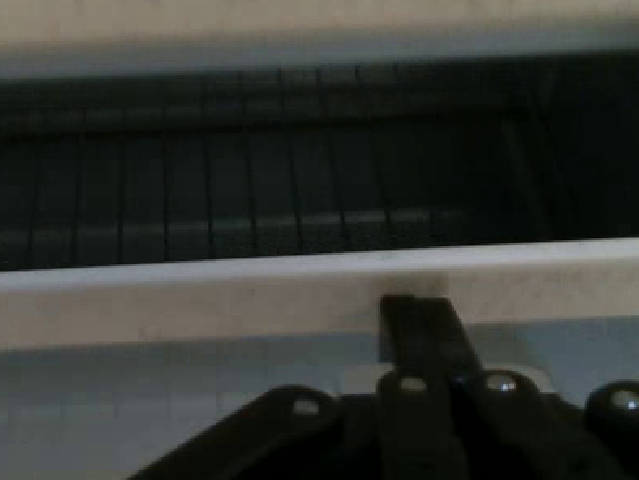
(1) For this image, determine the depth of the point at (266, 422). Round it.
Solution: 13 centimetres from the camera.
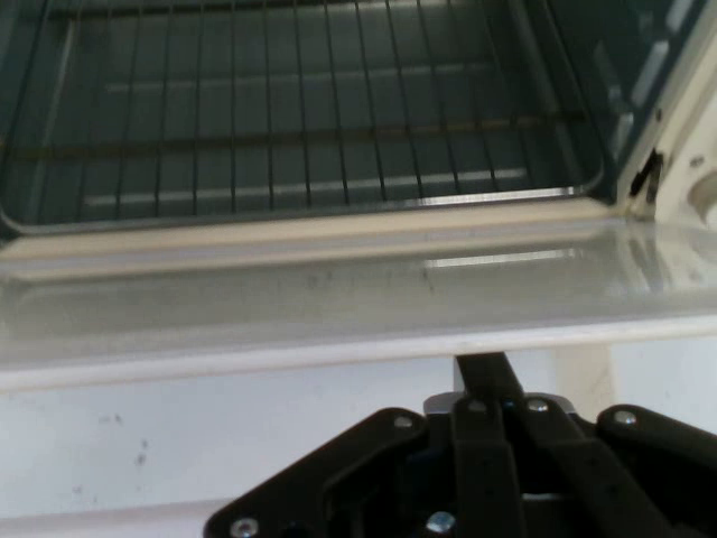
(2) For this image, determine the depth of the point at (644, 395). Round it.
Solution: 36 centimetres from the camera.
